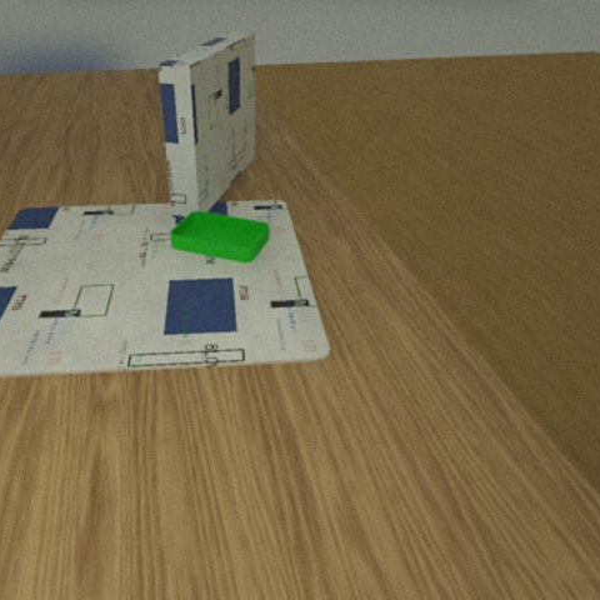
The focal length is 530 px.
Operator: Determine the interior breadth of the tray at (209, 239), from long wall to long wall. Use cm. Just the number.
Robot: 5.8
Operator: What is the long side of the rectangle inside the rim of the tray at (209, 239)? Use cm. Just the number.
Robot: 8.8
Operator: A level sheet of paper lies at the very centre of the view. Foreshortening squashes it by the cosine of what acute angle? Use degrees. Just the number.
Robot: 55
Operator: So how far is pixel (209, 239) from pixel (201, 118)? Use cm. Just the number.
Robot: 12.8
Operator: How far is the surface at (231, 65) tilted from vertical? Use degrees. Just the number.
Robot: 0
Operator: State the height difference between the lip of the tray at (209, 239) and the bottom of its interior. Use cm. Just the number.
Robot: 1.4
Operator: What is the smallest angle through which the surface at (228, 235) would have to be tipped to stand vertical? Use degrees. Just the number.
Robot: 89
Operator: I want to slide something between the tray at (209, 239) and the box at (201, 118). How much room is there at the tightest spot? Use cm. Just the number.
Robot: 0.6
